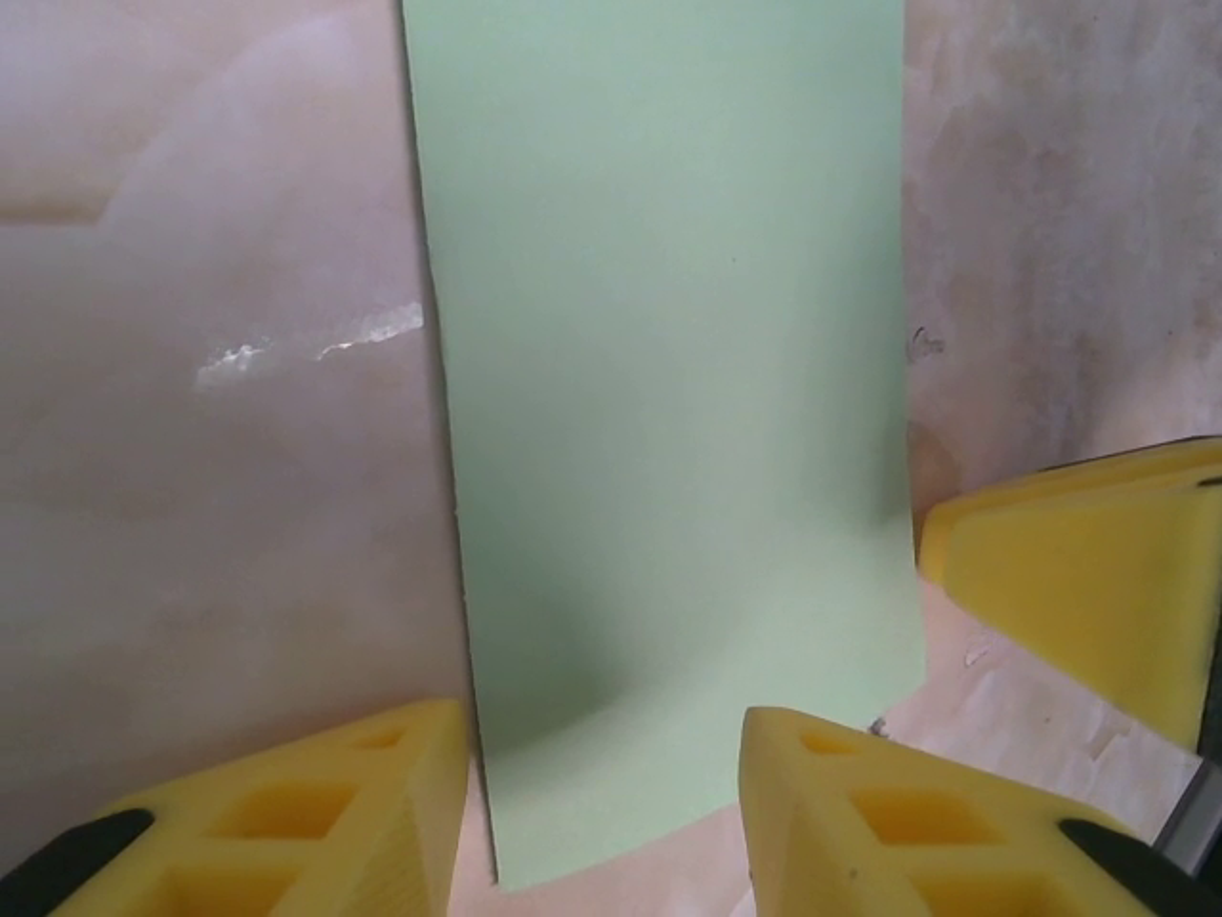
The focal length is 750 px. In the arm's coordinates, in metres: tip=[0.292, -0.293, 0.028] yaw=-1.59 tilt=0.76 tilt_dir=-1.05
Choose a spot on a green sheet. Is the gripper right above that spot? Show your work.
Green sheet: at (663, 180)
Going straight down, the gripper lands at: (543, 704)
Error right in the picture ≈ 0.020 m
Error up in the picture ≈ 0.073 m
Picture right, in the arm's axes = (cos(yaw), sin(yaw)) = (cos(-1.59), sin(-1.59)) = (-0.019, -1.000)
Picture up, in the arm's axes = (-sin(yaw), cos(yaw)) = (1.000, -0.019)
Move = error right * picture right + error up * picture up = 0.020 * (-0.019, -1.000) + 0.073 * (1.000, -0.019) = (0.073, -0.021) m
New position = tip + move = (0.292, -0.293) + (0.073, -0.021) = (0.365, -0.314) m
Length of the move = sqrt(0.073^2 + (-0.021)^2) = 0.076 m
Lined up (within 0.02 m)? 0.076 >= 0.02, so no
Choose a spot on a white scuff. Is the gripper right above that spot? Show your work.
White scuff: at (249, 362)
Going straight down, the gripper lands at: (543, 704)
Error right in the picture ≈ -0.037 m
Error up in the picture ≈ 0.046 m
Picture right, in the arm's axes = (cos(yaw), sin(yaw)) = (cos(-1.59), sin(-1.59)) = (-0.019, -1.000)
Picture up, in the arm's axes = (-sin(yaw), cos(yaw)) = (1.000, -0.019)
Move = error right * picture right + error up * picture up = -0.037 * (-0.019, -1.000) + 0.046 * (1.000, -0.019) = (0.047, 0.036) m
New position = tip + move = (0.292, -0.293) + (0.047, 0.036) = (0.339, -0.257) m
Length of the move = sqrt(0.047^2 + 0.036^2) = 0.059 m
Lined up (within 0.02 m)? 0.059 >= 0.02, so no
